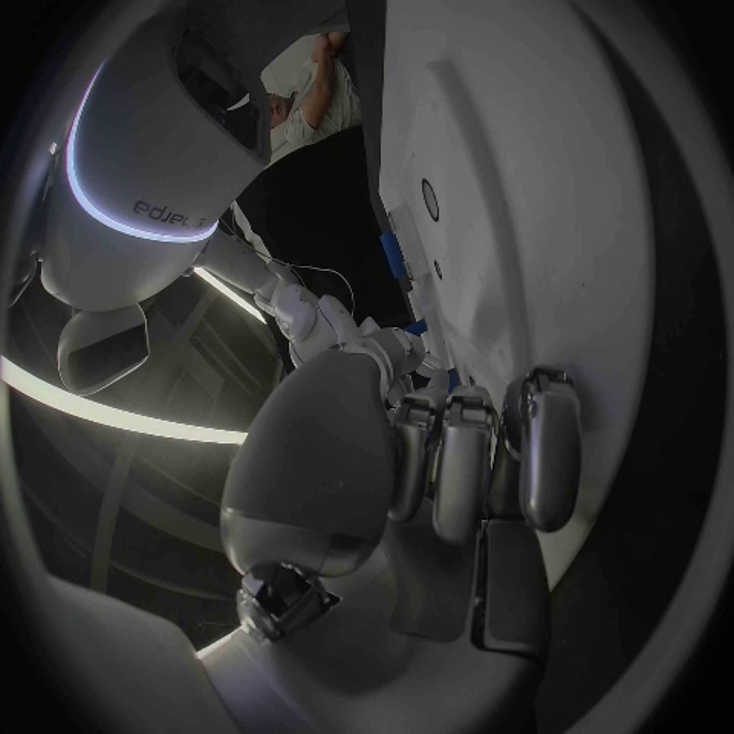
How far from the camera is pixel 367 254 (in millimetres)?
1010

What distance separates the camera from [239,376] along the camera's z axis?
7.865ft

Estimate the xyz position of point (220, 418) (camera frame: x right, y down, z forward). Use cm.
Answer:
(-177.9, 47.1, 206.3)

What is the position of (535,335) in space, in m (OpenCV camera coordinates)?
(0.071, -0.011, 0.073)

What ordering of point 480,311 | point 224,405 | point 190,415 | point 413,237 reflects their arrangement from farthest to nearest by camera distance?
point 224,405 → point 190,415 → point 413,237 → point 480,311

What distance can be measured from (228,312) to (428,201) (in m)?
3.015

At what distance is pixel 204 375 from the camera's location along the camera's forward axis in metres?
1.968

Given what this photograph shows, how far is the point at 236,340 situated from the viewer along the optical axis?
242.6 cm

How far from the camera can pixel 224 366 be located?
2216 mm

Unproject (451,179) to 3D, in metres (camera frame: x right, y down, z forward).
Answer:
(0.041, -0.078, 0.085)

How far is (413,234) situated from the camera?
21.7 centimetres

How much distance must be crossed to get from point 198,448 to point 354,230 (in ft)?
6.791

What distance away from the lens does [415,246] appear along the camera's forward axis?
8.70 inches

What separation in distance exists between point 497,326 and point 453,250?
0.050 meters

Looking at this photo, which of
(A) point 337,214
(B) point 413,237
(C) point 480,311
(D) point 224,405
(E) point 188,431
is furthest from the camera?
(D) point 224,405

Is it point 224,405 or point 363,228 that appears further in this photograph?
point 224,405

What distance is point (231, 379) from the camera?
7.502 feet

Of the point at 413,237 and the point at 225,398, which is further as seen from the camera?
the point at 225,398

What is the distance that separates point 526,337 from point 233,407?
9.251ft

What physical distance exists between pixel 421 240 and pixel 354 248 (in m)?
0.886

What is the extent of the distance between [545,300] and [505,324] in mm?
33

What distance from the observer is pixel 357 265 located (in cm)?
103.4
